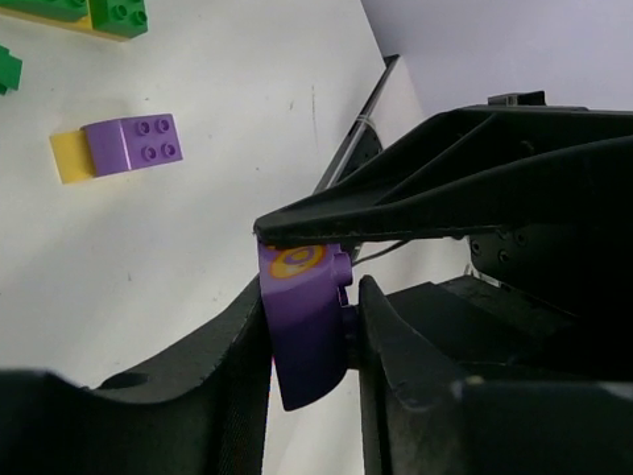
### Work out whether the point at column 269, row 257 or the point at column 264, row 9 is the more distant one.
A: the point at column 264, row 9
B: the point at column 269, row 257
A

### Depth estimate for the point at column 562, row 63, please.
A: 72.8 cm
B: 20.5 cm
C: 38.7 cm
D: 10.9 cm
A

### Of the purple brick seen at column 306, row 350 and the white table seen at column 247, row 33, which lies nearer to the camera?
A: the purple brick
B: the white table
A

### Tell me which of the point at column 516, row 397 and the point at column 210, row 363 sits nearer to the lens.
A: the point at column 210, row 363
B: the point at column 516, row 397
B

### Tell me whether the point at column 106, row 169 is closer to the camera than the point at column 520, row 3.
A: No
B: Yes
B

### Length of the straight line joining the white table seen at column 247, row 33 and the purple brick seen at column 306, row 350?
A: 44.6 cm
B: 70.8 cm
A

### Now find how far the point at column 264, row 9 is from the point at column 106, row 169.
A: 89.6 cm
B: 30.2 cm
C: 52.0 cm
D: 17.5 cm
B

